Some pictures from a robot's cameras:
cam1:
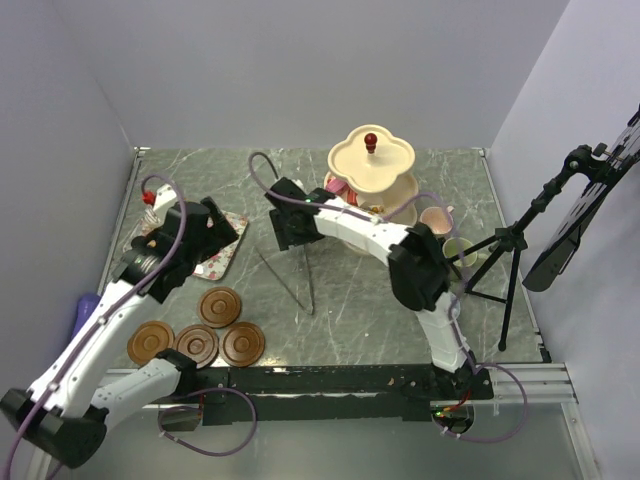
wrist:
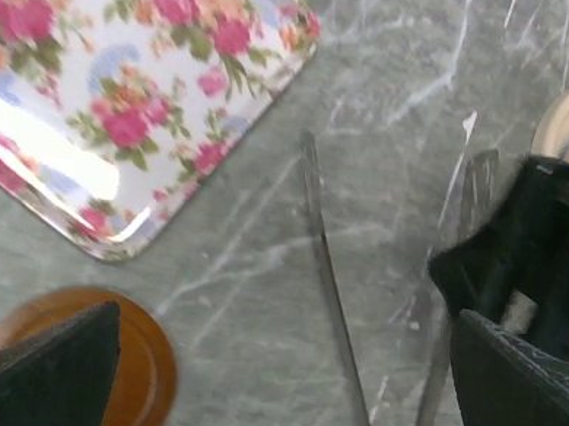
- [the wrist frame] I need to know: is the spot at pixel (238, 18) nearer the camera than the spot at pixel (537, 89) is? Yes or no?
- yes
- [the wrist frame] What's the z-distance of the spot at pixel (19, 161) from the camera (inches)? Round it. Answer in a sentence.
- Measured from the camera, the spot at pixel (19, 161) is 13 inches away.
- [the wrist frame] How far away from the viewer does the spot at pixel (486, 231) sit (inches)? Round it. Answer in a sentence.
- Along the camera's viewing axis, the spot at pixel (486, 231) is 11 inches out.
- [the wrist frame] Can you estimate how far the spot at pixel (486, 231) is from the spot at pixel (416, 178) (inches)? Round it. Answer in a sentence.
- The vector from the spot at pixel (416, 178) to the spot at pixel (486, 231) has a length of 6 inches.
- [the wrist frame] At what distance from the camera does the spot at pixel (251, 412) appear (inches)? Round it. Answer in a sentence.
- The spot at pixel (251, 412) has a depth from the camera of 15 inches.
